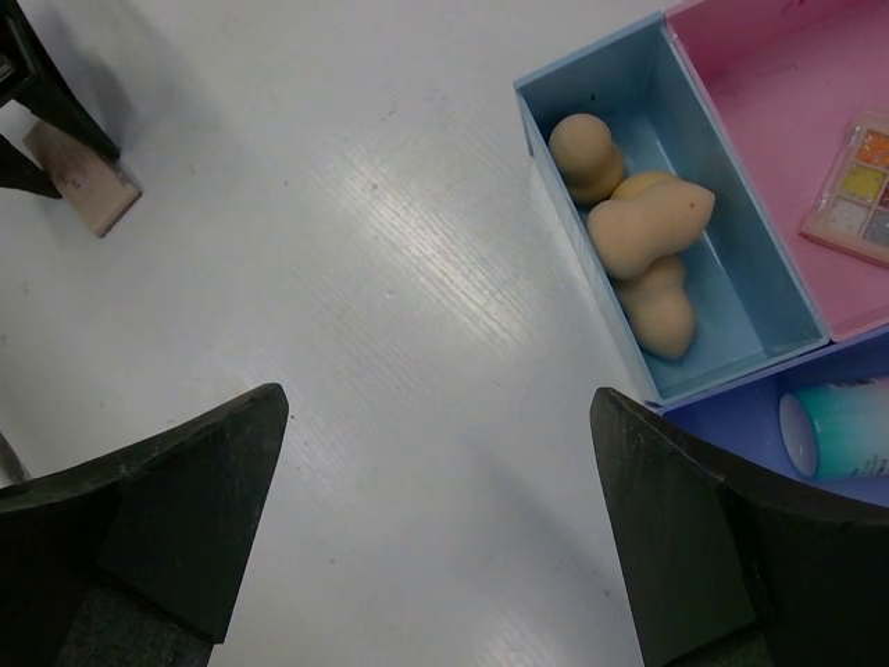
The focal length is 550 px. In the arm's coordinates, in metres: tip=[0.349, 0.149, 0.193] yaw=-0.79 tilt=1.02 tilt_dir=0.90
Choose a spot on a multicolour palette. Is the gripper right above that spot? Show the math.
Multicolour palette: pixel (848, 221)
Going straight down, the gripper lands at: (508, 404)
Error right in the picture ~ 0.181 m
Error up in the picture ~ 0.093 m
Picture right, in the arm's axes = (cos(yaw), sin(yaw)) = (cos(-0.79), sin(-0.79)) = (0.704, -0.710)
Picture up, in the arm's axes = (-sin(yaw), cos(yaw)) = (0.710, 0.704)
Move = error right * picture right + error up * picture up = 0.181 * (0.704, -0.710) + 0.093 * (0.710, 0.704) = (0.193, -0.063) m
New position = tip + move = (0.349, 0.149) + (0.193, -0.063) = (0.542, 0.086) m
Distance to move = sqrt(0.193**2 + (-0.063)**2) = 0.203 m
Lined up (within 0.02 m)? 0.203 >= 0.02, so no
